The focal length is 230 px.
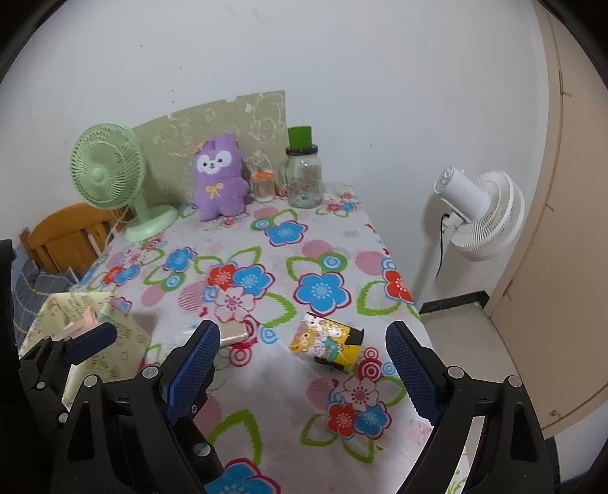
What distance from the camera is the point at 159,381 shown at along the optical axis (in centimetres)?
6.6

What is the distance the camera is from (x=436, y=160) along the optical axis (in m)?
0.60

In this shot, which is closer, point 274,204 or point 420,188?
point 274,204

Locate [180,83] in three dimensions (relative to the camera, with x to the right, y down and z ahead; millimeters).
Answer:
(-320, -467, 420)

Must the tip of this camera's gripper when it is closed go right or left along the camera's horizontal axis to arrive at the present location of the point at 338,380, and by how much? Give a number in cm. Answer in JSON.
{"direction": "right", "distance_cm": 3.8}

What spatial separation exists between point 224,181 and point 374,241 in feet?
1.17

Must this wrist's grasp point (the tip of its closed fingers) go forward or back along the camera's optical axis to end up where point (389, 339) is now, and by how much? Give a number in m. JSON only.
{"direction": "back", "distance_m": 0.018}

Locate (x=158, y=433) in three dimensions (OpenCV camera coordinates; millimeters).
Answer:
(-41, 50, 44)

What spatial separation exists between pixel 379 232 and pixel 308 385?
63.2 centimetres

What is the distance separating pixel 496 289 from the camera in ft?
3.05

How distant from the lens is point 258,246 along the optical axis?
42.9 cm

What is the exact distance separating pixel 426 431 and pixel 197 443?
217 millimetres

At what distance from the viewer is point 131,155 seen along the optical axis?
0.36 meters

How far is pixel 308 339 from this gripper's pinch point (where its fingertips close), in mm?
122

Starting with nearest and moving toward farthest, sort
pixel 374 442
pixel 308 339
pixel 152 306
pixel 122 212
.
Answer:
1. pixel 374 442
2. pixel 308 339
3. pixel 152 306
4. pixel 122 212

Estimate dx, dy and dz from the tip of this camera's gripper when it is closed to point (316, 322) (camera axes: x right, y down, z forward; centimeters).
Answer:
(1.6, 3.5, 13.3)

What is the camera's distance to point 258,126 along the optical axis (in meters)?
0.53

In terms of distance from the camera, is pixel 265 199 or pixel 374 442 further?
pixel 265 199

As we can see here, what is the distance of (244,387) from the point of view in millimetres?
224

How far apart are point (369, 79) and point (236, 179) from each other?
436 millimetres

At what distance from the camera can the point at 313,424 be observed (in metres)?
0.19

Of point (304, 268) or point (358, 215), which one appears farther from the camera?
point (358, 215)

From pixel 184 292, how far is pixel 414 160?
0.68 meters

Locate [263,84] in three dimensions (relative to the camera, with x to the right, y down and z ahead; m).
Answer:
(-0.095, -0.442, 0.460)

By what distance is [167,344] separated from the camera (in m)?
0.27

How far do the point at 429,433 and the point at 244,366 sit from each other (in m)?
0.22

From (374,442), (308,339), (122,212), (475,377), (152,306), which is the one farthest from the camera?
(475,377)
